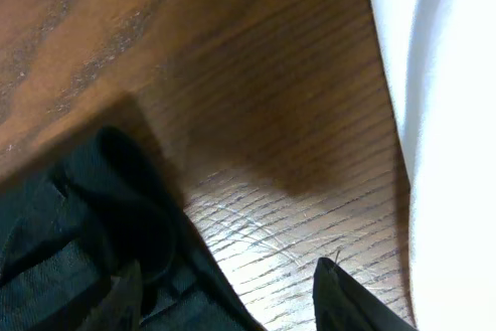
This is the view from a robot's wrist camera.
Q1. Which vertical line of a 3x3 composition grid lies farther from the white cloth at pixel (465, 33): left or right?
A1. left

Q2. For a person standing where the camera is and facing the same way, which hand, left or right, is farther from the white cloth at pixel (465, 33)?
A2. left

